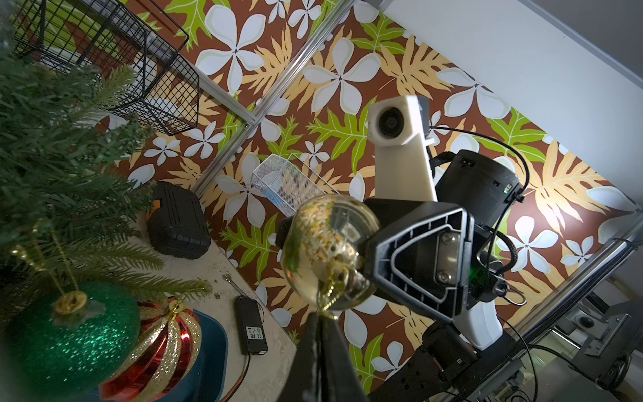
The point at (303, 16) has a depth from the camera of 27.6 in.
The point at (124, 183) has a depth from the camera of 7.7 in.
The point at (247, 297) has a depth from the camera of 26.9 in.
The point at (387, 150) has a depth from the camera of 7.1 in.
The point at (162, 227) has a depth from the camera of 22.6 in.
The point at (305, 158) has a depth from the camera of 31.5 in.
